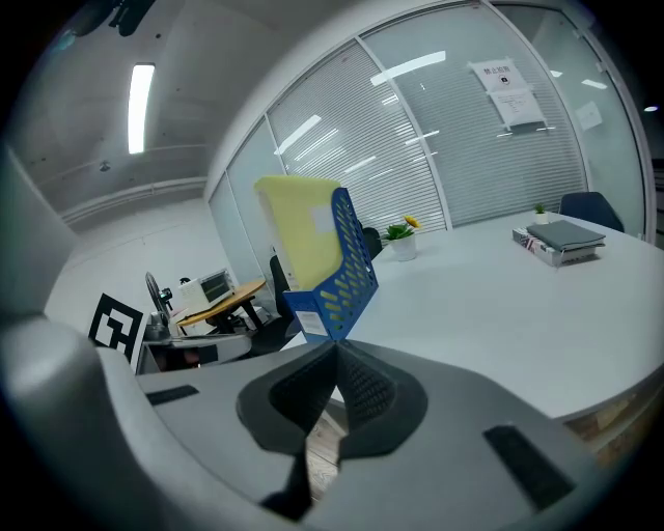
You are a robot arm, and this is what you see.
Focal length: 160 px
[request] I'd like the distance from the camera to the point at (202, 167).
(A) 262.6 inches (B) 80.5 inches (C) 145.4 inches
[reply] B
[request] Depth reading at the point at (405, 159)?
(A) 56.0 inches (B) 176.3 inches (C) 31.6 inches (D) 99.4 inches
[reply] C
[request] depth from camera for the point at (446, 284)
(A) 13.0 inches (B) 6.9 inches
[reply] A
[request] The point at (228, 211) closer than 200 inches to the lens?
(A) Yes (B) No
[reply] A
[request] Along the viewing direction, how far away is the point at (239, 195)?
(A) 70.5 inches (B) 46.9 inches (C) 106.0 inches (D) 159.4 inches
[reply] A
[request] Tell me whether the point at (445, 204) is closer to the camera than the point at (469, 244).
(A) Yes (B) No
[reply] B
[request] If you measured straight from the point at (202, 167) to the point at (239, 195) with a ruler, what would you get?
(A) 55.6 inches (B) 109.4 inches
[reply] A
